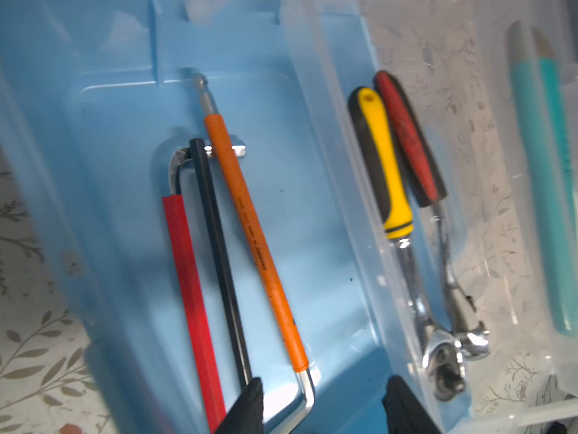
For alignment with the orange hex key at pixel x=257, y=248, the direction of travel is left.
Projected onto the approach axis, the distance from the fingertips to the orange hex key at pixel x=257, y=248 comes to 89 mm.
